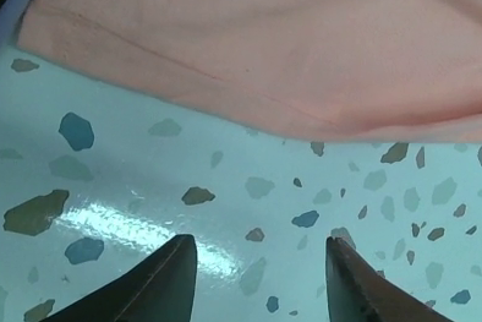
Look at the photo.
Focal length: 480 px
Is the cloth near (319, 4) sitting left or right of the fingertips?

right

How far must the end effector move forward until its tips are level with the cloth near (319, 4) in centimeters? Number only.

12.8

